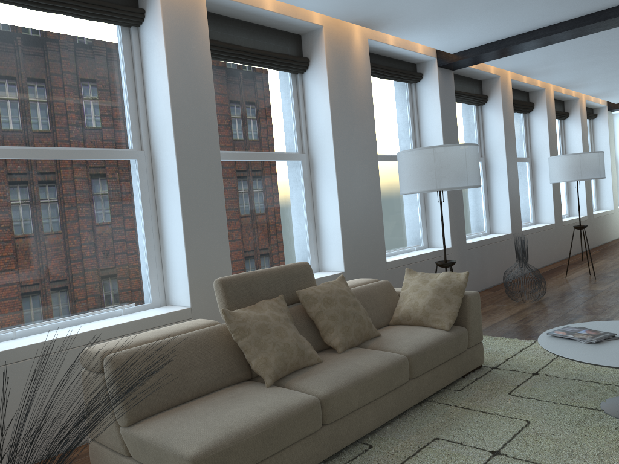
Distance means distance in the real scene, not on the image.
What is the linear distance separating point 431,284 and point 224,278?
1586 mm

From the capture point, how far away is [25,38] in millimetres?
3457

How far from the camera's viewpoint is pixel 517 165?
8200 mm

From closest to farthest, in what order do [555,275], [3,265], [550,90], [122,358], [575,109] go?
[122,358] → [3,265] → [555,275] → [550,90] → [575,109]

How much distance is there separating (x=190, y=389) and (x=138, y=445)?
0.39 meters

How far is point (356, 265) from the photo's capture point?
5255 mm

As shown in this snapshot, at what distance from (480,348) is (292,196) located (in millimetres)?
2202

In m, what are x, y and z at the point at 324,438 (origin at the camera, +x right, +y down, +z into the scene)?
(0.08, 1.03, 2.68)

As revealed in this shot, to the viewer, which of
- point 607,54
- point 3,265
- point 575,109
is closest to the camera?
point 3,265

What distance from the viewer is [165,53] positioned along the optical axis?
3.78 metres

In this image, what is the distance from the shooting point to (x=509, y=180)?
7.99 metres

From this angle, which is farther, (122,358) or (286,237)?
(286,237)

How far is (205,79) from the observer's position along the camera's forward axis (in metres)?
4.02

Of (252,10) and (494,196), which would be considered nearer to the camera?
(252,10)

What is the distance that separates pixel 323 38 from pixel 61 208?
285 cm

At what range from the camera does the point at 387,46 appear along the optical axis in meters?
5.85

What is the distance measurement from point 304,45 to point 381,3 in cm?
93

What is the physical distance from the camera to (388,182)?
6.29m

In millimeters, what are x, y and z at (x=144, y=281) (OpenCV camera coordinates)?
(-1218, 369, 3965)

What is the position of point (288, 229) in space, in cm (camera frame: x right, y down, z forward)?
(-20, -3, 507)

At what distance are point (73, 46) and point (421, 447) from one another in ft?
11.1

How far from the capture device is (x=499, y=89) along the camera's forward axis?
7.90m

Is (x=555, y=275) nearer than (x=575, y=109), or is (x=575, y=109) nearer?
(x=555, y=275)
